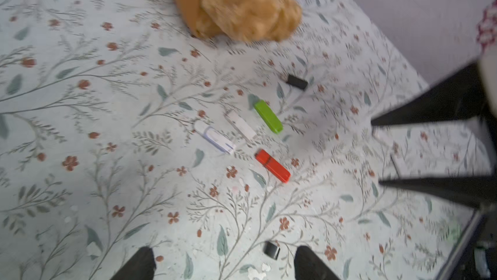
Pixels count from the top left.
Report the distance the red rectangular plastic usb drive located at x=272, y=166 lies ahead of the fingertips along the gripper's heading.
Something like 18.0 cm.
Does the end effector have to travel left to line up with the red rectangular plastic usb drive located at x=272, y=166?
Nope
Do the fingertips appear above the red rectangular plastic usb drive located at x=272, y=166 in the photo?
Nope.
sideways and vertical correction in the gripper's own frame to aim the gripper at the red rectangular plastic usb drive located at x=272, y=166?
Go 6.3 cm to the right and 6.7 cm down.
